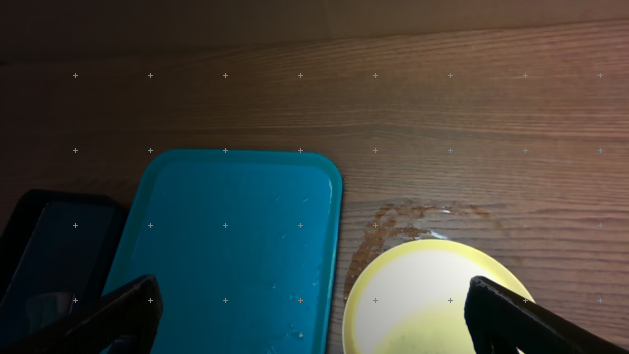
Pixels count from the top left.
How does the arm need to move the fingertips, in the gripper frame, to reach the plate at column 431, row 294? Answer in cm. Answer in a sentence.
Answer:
My fingers reach the plate at column 431, row 294 once I move 12.4cm right, 17.9cm down and 17.9cm forward.
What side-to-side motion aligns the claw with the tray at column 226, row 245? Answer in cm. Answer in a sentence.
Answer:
Centering the tool tip on the tray at column 226, row 245 calls for a sideways translation of 11.3cm left.
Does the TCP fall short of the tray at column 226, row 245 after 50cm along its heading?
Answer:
no
